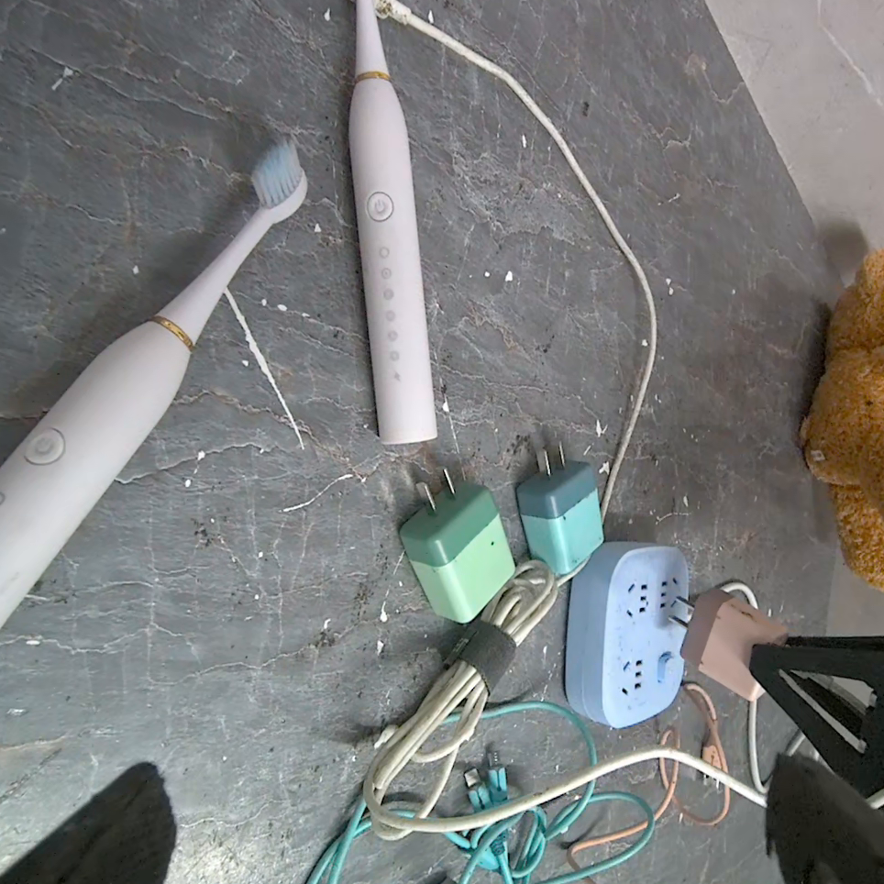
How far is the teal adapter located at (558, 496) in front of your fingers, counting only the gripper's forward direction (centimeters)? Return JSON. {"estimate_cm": 20.9}
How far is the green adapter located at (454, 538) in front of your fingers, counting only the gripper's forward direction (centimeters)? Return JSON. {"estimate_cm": 15.8}
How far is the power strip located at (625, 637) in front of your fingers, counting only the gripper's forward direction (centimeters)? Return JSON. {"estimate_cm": 20.9}
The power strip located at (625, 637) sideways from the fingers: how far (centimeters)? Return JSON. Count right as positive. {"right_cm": 8.7}
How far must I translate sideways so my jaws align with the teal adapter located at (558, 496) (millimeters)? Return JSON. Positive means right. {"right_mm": 43}
